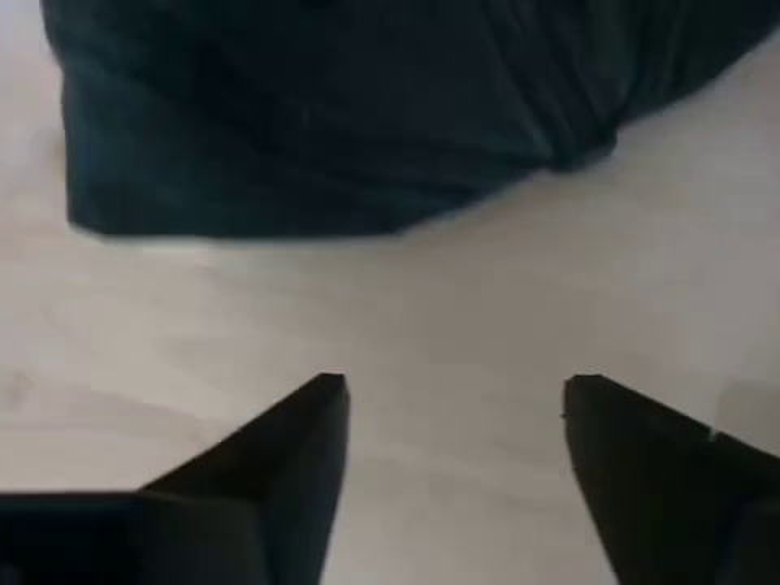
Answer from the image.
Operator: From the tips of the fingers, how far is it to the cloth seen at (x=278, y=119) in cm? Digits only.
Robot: 9.1
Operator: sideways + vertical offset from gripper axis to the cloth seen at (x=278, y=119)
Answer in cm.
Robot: 4.7 left, then 5.0 up
